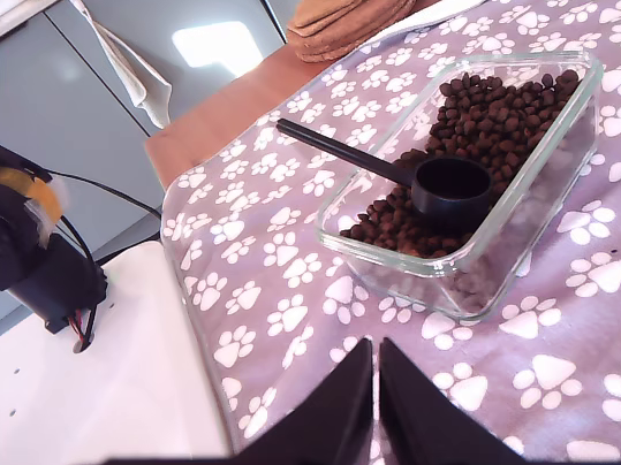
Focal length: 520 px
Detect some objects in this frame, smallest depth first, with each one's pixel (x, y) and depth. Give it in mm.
black scoop: [452, 192]; 311 mm
brown coffee bean: [568, 76]; 331 mm

